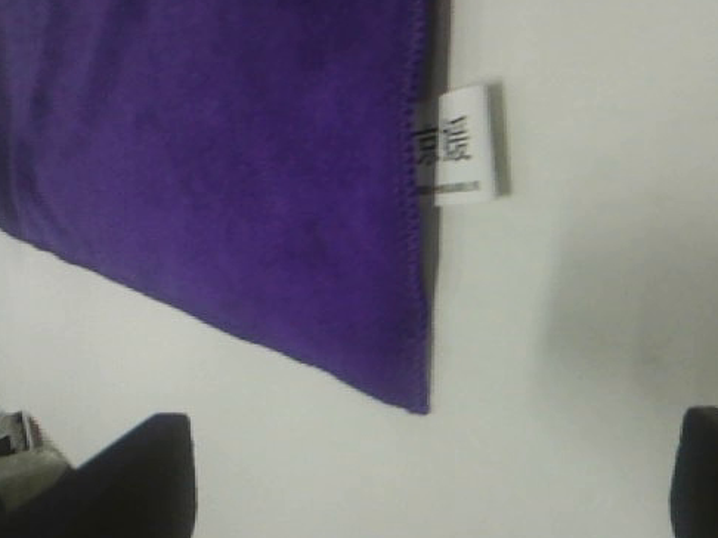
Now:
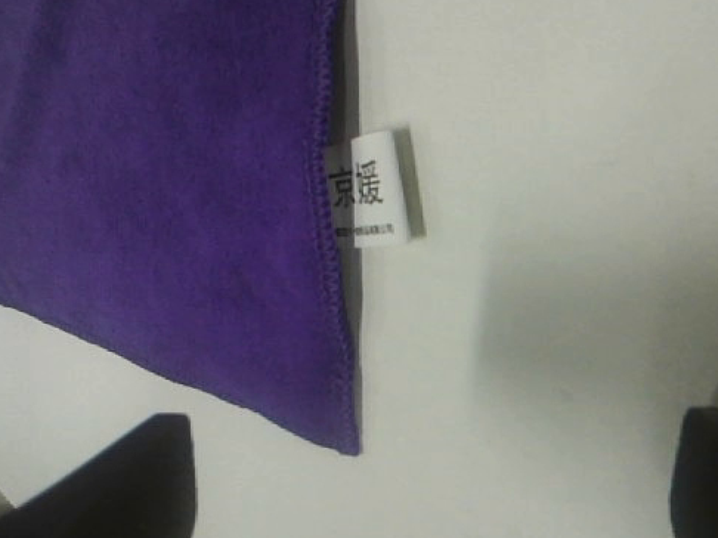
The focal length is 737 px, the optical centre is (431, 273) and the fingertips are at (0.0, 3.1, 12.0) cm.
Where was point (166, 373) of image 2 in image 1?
[233, 330]
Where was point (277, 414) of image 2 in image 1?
[346, 373]
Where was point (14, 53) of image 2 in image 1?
[92, 12]
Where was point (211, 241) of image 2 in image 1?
[286, 199]
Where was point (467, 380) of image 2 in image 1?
[539, 345]
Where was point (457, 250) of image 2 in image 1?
[541, 210]
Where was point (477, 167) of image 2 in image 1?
[571, 124]
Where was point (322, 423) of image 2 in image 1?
[392, 383]
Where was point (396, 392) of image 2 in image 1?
[469, 353]
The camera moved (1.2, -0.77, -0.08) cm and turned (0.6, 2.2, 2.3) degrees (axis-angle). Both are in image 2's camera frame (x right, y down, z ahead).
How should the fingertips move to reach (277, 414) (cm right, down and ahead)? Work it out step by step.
Same point in image 1: (346, 373)
Lens distortion: small
With the camera's turn undone = (346, 373) rotated by (-0.6, -2.2, -2.3) degrees = (321, 385)
Disparity in x = 321 - 277 = 44 px
Pixels from centre = 321 - 431 = -110 px
Depth = (focal length · move right - pixels from centre · move ahead) / disparity = (737 · 1.2 - (-110) · (-0.08)) / 44 = (884.4 - 8.8) / 44 = 875.6 / 44 = 19.9 cm
Right of the camera = (x - centre x) · depth / focal length = (277 - 431) · 19.9 / 737 = -4.2 cm
Down from the camera = (y - centre y) · depth / focal length = (414 - 273) · 19.9 / 737 = 3.8 cm
From the fingertips = (right, down, depth) - fingertips = (-4.2, 3.8, 19.9) - (0.0, 3.1, 12.0) = (-4.2, 0.7, 7.9) cm
Is that point where the fingertips would close? no
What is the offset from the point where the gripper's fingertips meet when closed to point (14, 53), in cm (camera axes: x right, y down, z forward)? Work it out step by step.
Same point in image 1: (92, 12)
Lens distortion: small
With the camera's turn undone = (92, 12) rotated by (-0.6, -2.2, -2.3) degrees = (48, 30)
Disparity in x = 48 - 14 = 34 px
Pixels from centre = 48 - 431 = -383 px
Depth = (focal length · move right - pixels from centre · move ahead) / disparity = (737 · 1.2 - (-383) · (-0.08)) / 34 = (884.4 - 30.64) / 34 = 853.76 / 34 = 25.1 cm
Right of the camera ≈ -14.0 cm
Down from the camera ≈ -7.4 cm
From the fingertips = (right, down, depth) - fingertips = (-14.0, -7.4, 25.1) - (0.0, 3.1, 12.0) = (-14.0, -10.5, 13.1) cm
Is that point where the fingertips would close? no
